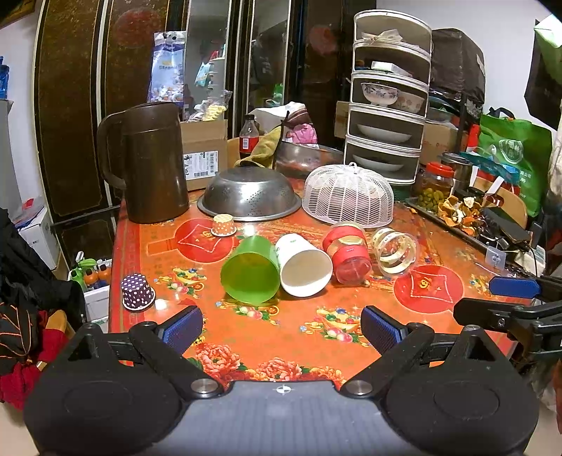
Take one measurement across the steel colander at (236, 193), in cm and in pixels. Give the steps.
Physical size ≈ 21.6 cm
Edges: (203, 193), (295, 193)
Size in the image = 295 − 203 = 92 px
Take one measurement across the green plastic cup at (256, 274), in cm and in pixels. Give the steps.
Physical size ≈ 7.2 cm
Edges: (231, 254), (277, 290)
Size in the image = √((277 − 231)² + (290 − 254)²) = 58 px
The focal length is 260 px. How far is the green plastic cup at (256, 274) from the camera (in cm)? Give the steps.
Depth = focal length × physical size ÷ size in the image = 260 × 7.2 ÷ 58 = 32.3 cm
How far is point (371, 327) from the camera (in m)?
0.12
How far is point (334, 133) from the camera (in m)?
1.37
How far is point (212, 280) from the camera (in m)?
0.37
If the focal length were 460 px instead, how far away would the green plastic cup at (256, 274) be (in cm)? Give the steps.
Depth = focal length × physical size ÷ size in the image = 460 × 7.2 ÷ 58 = 57.1 cm
